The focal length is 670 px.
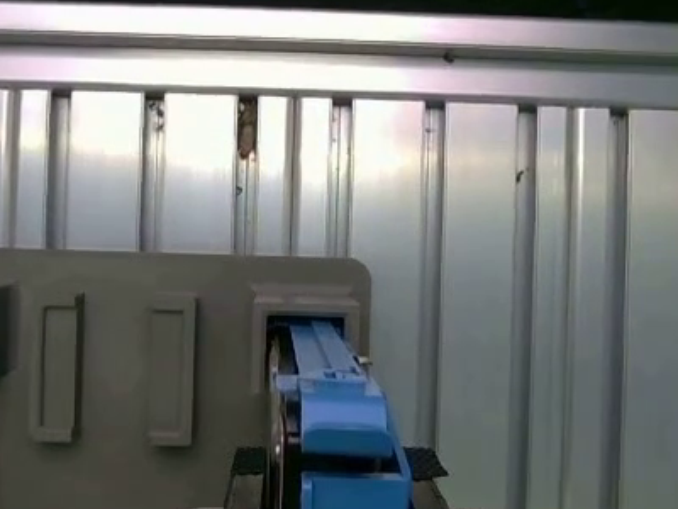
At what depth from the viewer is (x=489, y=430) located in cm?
29.5

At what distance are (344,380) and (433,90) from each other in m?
0.169

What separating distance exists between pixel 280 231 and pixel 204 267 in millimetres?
36

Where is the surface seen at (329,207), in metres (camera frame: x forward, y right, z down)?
(0.287, -0.004, -0.020)

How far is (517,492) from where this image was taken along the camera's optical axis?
299 mm

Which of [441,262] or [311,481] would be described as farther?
[441,262]

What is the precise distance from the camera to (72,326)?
0.262 m

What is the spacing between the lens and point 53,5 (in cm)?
27.3

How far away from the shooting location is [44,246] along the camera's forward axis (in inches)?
10.81

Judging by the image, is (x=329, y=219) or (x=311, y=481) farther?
(x=329, y=219)

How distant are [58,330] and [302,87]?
0.464ft

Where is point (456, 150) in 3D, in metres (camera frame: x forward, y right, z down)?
(0.291, 0.050, -0.045)

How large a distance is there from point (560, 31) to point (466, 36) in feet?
0.133

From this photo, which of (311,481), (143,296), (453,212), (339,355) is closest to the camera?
(311,481)

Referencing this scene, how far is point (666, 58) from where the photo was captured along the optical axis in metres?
0.295

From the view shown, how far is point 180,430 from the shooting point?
266 mm

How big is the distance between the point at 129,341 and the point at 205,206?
2.52 inches

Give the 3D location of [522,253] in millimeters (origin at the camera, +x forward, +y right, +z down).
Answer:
(296, 79, -1)

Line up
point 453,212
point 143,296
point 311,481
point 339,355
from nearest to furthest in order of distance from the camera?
point 311,481, point 339,355, point 143,296, point 453,212

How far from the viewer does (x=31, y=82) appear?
0.274 metres

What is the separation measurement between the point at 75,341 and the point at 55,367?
0.043 feet

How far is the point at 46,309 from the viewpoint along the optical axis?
0.262 m

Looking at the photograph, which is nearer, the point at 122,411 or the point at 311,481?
the point at 311,481
